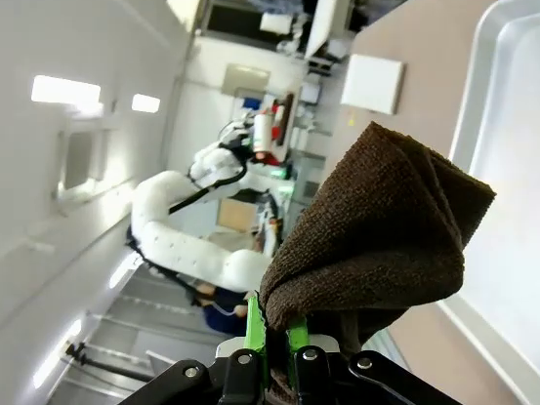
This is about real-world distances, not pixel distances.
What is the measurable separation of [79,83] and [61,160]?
0.679 meters

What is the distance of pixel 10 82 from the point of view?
171.3 centimetres

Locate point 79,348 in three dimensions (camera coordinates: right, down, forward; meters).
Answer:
(-0.401, 0.307, 0.632)

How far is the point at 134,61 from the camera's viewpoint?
3702 mm

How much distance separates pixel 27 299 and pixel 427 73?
296.3cm

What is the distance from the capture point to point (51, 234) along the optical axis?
2.614 metres

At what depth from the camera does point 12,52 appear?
5.370 ft

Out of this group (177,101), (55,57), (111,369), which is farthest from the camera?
(177,101)

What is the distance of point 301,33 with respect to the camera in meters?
4.905

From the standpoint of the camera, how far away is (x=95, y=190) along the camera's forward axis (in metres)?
3.405

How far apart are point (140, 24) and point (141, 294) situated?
3527 millimetres

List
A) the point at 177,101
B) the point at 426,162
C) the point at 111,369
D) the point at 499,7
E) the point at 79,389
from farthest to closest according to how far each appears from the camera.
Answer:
1. the point at 177,101
2. the point at 79,389
3. the point at 111,369
4. the point at 499,7
5. the point at 426,162

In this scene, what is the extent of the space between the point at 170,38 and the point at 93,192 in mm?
2717

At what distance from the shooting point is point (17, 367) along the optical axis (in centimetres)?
209.3

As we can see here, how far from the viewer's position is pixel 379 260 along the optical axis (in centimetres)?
11.5

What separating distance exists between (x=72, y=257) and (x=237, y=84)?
4.087 meters

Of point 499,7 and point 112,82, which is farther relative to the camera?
point 112,82

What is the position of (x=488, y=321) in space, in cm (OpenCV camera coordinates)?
(21.3, 11.4, 28.7)

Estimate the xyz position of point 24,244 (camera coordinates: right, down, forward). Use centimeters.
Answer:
(-182.5, 30.2, 220.6)

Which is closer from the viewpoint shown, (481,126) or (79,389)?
(481,126)

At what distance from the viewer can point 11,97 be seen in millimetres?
1762

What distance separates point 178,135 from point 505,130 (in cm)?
596.4

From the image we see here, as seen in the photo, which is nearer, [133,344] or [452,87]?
[452,87]
